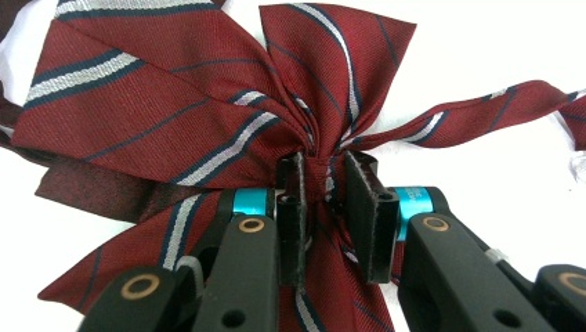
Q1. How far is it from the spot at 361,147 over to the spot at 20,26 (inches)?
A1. 5.7 inches

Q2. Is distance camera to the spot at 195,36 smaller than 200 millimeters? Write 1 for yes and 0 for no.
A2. 1

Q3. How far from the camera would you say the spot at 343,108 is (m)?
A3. 0.102 meters

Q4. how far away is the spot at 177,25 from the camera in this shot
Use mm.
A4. 94 millimeters

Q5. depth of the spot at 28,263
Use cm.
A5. 11.1 centimeters

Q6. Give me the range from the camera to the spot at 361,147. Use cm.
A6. 9.5 centimeters

